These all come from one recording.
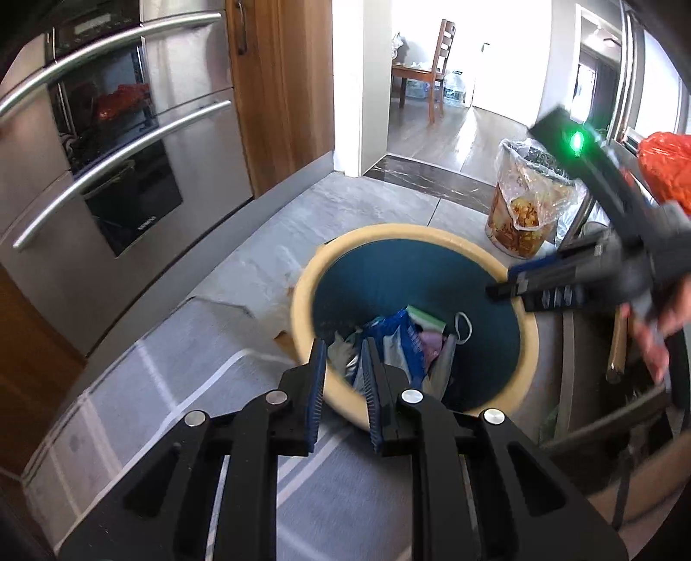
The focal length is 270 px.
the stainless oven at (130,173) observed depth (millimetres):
336
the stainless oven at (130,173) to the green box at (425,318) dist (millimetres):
577
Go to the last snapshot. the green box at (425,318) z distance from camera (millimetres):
399
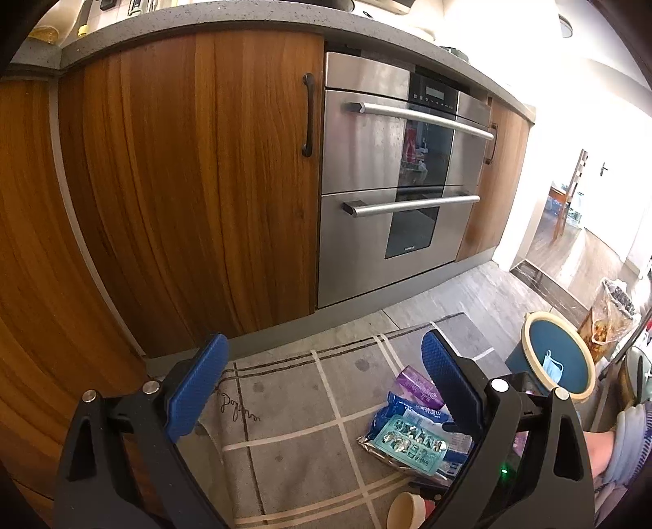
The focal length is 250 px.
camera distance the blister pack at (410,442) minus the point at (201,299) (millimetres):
-226
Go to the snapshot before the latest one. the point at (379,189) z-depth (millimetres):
909
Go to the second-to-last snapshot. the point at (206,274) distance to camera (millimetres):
635
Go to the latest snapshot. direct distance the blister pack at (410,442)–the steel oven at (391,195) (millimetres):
503
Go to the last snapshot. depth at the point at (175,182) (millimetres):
337
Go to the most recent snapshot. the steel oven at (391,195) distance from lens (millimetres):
559
